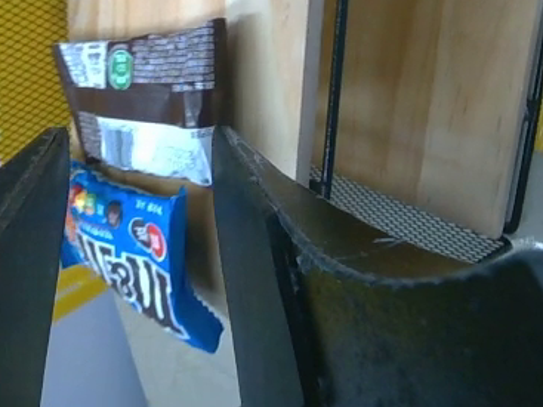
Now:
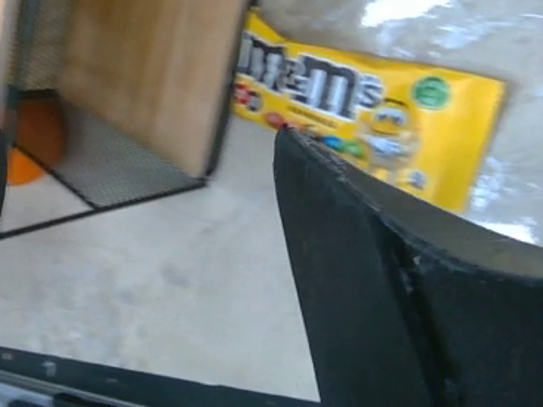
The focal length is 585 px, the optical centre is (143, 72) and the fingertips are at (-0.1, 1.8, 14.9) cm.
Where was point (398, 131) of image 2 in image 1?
out of view
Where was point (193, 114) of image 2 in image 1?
[476, 161]
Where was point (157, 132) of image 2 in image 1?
[424, 185]
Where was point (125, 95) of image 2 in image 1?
[367, 143]
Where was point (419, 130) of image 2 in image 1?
out of view
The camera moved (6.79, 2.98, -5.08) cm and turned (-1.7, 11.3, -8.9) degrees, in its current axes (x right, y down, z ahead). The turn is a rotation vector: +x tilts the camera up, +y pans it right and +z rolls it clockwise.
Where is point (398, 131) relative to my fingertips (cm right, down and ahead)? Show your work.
Match in image 1: out of view, so can't triangulate
Estimated depth ≈ 28.2 cm
Right of the camera = (x - centre x) * depth / focal length = (398 - 143) * 28.2 / 585 = 12.3 cm
Down from the camera = (y - centre y) * depth / focal length = (131 - 72) * 28.2 / 585 = 2.8 cm
Offset = (right, down, depth) - fingertips = (12.3, 2.8, 28.2) - (-0.1, 1.8, 14.9) = (12.4, 1.0, 13.3) cm
If I closed now, would that point be between the fingertips? no
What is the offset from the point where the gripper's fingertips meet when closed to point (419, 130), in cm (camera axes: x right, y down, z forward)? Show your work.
Match in image 1: out of view, so can't triangulate
Estimated depth ≈ 27.6 cm
Right of the camera ≈ 13.2 cm
Down from the camera ≈ 2.8 cm
Offset = (right, down, depth) - fingertips = (13.2, 2.8, 27.6) - (-0.1, 1.8, 14.9) = (13.3, 1.0, 12.7) cm
If I closed now, would that point be between the fingertips? no
